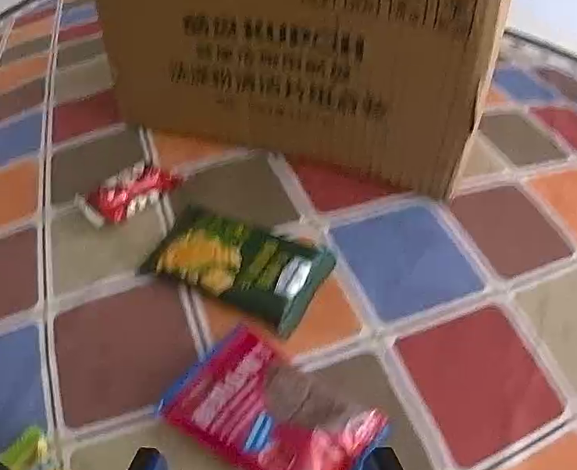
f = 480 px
Input: From this vantage point, how far off is point (424, 31)? No need to be exact.
Output: 206 mm.
Input: Does point (64, 351) sit beyond the 300 mm mark from the camera?
Output: No.
Input: In this picture, how far from the camera is point (407, 61)? No need to be exact.
Output: 221 mm.
